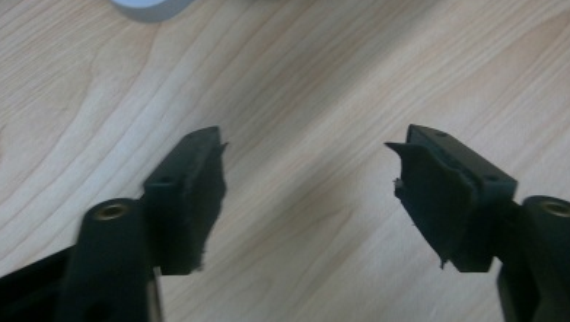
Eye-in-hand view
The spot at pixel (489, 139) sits fourteen centimetres from the camera.
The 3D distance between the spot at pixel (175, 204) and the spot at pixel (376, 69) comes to eleven centimetres.
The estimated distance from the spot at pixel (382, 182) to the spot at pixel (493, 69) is eight centimetres.
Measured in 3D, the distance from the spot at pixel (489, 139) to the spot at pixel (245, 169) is eleven centimetres.
